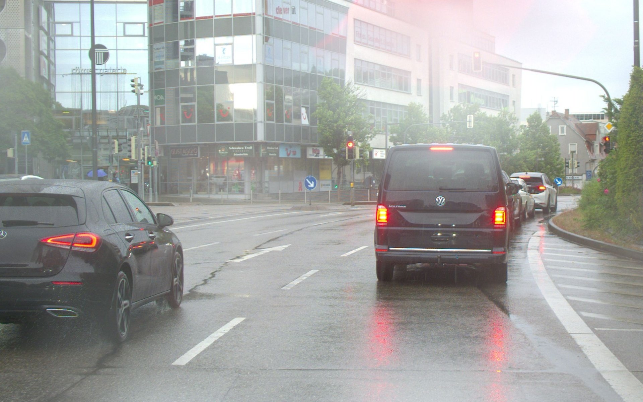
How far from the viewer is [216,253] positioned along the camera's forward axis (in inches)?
837

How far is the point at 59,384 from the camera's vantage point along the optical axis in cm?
905

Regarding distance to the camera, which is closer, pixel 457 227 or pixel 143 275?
pixel 143 275

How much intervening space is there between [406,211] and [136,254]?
6674 mm

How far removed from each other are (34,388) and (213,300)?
466cm

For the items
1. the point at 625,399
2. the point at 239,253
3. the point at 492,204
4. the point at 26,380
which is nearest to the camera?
the point at 625,399

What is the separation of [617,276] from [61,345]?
10.1 meters

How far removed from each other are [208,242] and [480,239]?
983 cm

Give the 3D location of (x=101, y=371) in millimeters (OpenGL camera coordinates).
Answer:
(-1720, -1368, -9048)

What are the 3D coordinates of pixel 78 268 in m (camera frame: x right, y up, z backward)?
(-1.94, -0.57, -9.25)

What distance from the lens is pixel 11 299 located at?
364 inches

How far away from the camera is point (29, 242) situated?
9.28 m

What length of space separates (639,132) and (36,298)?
16533 mm

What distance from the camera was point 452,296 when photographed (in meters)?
15.2

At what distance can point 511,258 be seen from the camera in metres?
15.3

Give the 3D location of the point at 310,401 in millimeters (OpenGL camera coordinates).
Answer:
(-62, -1397, -7896)

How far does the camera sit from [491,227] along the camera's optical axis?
15.3 m

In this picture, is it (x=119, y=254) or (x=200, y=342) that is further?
(x=200, y=342)

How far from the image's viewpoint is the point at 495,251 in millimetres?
15342

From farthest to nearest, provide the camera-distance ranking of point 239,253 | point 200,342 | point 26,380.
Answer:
point 239,253, point 200,342, point 26,380

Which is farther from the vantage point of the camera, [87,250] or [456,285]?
[456,285]

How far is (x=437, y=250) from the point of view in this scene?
1542cm

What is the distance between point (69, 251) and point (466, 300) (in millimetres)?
7292
